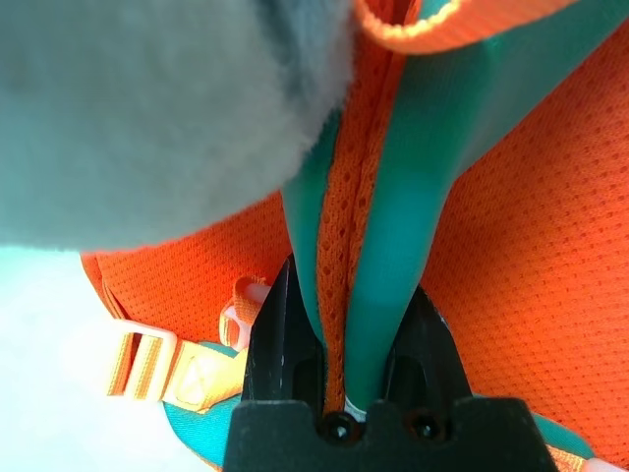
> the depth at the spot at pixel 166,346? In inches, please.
5.8 inches
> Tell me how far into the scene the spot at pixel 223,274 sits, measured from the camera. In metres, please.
0.139 metres
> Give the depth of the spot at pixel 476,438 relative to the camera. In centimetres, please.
6.0 centimetres
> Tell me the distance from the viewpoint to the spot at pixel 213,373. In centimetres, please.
14.5 centimetres
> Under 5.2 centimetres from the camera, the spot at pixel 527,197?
no
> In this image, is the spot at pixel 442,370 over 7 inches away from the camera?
no
